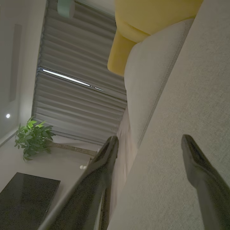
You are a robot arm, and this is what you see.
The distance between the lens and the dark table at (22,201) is two hundred forty-three centimetres.
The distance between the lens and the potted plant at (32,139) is three hundred thirty centimetres.
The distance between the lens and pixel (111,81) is three hundred seventy-seven centimetres.
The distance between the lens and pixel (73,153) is three hundred eighty-one centimetres.
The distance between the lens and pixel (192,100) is twenty-three centimetres.
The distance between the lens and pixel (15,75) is three hundred sixty-five centimetres.
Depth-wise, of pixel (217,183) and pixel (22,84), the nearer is pixel (217,183).
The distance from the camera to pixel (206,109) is nineteen centimetres.
